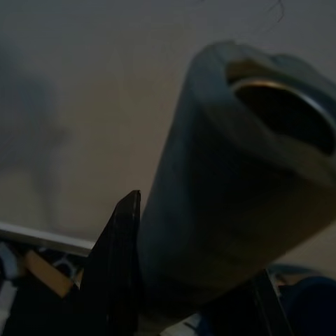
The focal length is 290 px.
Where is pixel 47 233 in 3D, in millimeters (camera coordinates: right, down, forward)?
(-245, 133, 566)

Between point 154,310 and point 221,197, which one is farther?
point 154,310

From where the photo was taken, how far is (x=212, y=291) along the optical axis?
0.06 meters

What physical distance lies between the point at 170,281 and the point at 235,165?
3.1 cm

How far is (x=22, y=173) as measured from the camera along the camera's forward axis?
384 millimetres

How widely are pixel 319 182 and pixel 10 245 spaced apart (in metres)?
0.74

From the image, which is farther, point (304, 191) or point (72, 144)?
point (72, 144)

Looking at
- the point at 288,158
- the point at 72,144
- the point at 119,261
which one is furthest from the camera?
the point at 72,144

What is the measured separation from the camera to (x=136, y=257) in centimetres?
6.9

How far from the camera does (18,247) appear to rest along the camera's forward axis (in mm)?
644

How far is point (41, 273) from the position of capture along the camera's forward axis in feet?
2.12

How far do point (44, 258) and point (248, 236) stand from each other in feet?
2.31

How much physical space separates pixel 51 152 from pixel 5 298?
46.5cm

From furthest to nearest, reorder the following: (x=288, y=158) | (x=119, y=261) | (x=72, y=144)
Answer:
(x=72, y=144) > (x=119, y=261) > (x=288, y=158)

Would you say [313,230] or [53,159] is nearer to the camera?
[313,230]

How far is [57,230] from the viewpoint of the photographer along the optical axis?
1.792 feet

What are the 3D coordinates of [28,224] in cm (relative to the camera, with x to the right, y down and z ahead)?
(-27.0, 11.0, 53.7)

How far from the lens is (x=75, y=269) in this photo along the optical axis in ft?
2.21

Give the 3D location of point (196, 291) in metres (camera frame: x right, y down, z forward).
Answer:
(0.006, 0.027, 0.063)

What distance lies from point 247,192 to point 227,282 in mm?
25

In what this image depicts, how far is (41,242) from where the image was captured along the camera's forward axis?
61.9cm

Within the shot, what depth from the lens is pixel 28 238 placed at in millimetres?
606
